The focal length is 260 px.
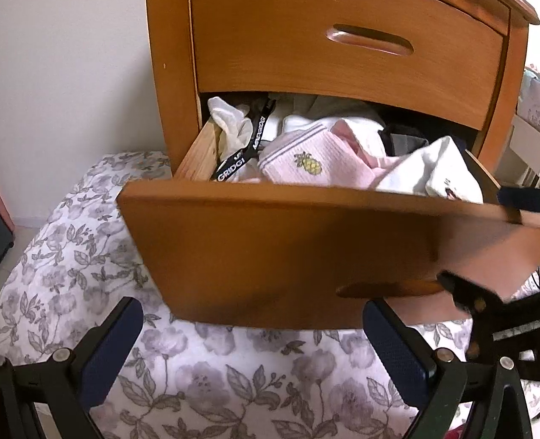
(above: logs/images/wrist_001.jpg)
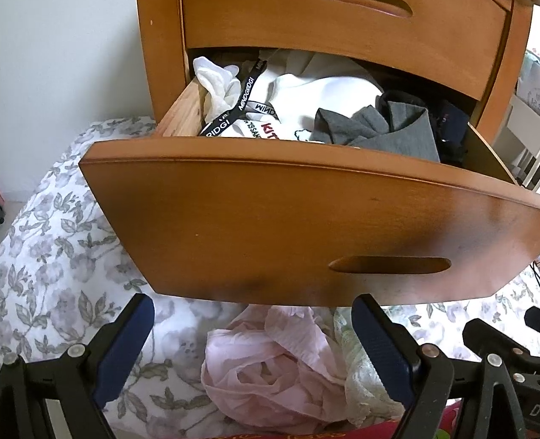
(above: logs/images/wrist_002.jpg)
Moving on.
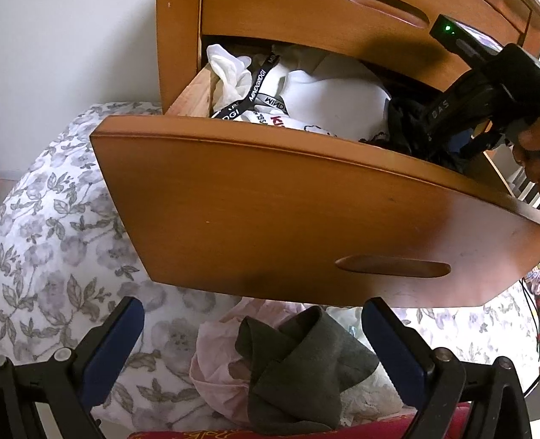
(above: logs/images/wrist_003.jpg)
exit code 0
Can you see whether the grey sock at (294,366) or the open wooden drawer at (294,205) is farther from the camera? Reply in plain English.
The grey sock is deeper.
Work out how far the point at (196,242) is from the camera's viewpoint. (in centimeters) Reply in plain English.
I'd estimate 15.1 centimetres.
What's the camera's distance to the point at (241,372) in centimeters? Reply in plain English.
The point at (241,372) sits about 23.0 centimetres away.
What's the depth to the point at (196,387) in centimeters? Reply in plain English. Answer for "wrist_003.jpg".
Roughly 22.9 centimetres.
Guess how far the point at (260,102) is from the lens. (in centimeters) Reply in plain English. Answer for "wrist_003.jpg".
Roughly 26.3 centimetres from the viewpoint.
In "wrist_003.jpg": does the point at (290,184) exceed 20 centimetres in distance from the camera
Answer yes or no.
No
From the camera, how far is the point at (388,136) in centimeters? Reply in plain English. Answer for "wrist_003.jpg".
The camera is 26.4 centimetres from the point at (388,136).
